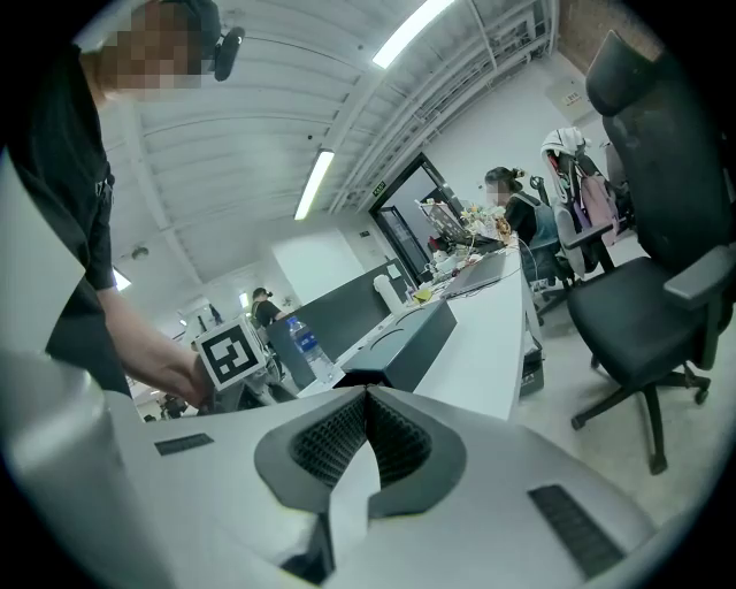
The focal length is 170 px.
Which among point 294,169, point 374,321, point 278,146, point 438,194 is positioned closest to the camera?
point 374,321

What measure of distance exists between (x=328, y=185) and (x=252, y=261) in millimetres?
2188

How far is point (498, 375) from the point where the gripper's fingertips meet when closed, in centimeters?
19.1

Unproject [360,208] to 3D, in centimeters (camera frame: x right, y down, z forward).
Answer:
(-20.3, -193.6, 361.0)

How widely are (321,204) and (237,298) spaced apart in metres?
2.430

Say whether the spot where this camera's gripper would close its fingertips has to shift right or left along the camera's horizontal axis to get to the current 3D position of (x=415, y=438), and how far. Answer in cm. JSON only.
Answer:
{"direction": "right", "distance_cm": 2.7}

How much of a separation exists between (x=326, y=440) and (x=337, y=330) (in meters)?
0.618

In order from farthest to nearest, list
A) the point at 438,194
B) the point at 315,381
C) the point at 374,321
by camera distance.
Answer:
the point at 438,194, the point at 374,321, the point at 315,381

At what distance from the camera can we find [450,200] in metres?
2.835

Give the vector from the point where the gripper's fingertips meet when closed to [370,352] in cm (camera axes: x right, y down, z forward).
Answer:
(0.9, 6.0, 23.2)

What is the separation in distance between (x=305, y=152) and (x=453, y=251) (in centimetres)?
219.1

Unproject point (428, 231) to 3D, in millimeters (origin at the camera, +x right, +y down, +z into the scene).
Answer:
(1313, -1444, 3658)

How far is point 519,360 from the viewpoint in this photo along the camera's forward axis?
17.8 centimetres

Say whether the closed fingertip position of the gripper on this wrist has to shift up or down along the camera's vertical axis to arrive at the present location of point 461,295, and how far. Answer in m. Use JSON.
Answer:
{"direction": "up", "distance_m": 0.057}

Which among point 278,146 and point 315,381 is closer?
point 315,381

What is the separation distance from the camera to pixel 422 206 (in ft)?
4.134

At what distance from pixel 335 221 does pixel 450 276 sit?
9.882 ft

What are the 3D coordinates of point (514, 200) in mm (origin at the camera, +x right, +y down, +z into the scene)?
(961, -634, 870)

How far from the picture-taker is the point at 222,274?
9.334 feet

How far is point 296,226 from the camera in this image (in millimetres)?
2830

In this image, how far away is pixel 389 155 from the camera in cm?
269.3

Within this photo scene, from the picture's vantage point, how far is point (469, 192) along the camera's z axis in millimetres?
2543

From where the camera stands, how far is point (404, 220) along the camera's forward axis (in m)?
3.896

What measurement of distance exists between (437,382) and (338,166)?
10.061 feet

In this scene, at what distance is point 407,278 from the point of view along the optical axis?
0.988m

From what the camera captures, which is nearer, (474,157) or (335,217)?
(474,157)

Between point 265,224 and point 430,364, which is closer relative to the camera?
point 430,364
